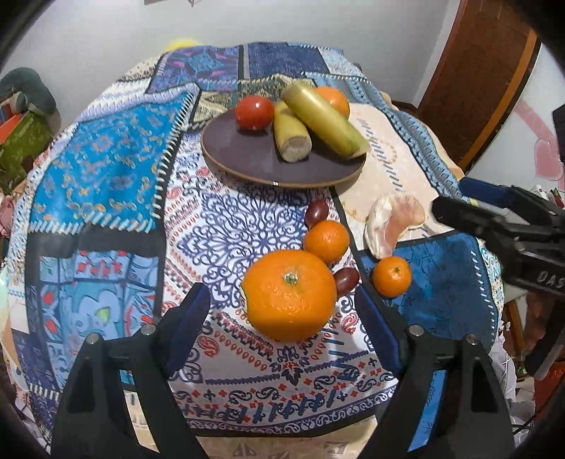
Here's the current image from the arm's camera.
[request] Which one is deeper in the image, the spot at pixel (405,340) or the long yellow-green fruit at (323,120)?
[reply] long yellow-green fruit at (323,120)
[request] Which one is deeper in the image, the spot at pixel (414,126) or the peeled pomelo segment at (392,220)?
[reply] spot at pixel (414,126)
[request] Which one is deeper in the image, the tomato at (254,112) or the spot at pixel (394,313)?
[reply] tomato at (254,112)
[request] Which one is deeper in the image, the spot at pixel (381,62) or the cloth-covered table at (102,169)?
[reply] spot at pixel (381,62)
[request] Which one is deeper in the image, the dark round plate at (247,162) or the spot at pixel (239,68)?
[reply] spot at pixel (239,68)
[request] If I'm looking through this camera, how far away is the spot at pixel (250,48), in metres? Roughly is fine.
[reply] 0.44
